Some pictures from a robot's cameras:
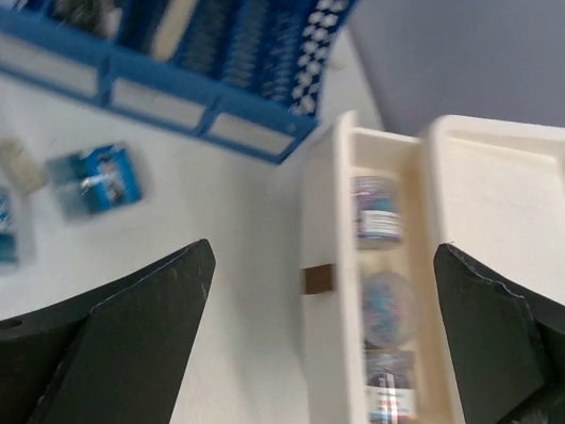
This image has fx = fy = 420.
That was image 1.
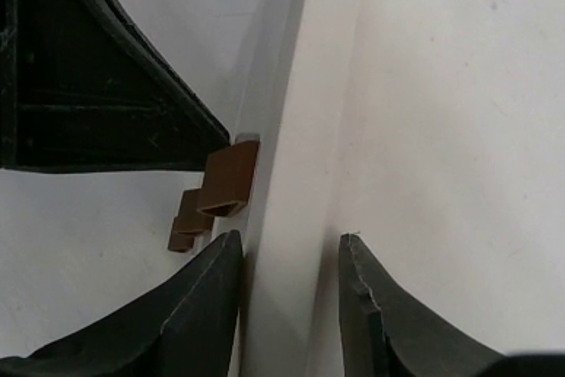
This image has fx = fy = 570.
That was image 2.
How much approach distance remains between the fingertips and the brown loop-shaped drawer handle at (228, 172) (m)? around 0.032 m
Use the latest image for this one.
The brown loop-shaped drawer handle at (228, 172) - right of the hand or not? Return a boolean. false
